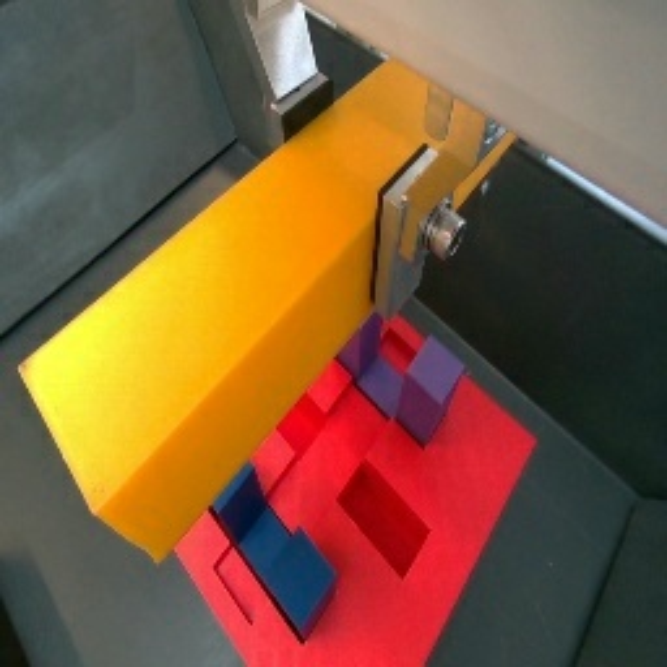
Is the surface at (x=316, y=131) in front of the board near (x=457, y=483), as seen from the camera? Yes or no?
yes

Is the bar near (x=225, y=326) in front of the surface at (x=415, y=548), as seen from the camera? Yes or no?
yes

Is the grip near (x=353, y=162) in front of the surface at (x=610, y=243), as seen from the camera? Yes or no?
yes

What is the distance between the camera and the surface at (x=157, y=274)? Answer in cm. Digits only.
10.4

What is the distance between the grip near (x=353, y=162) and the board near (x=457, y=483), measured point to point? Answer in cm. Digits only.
23.7

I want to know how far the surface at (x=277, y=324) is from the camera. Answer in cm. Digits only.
9.8

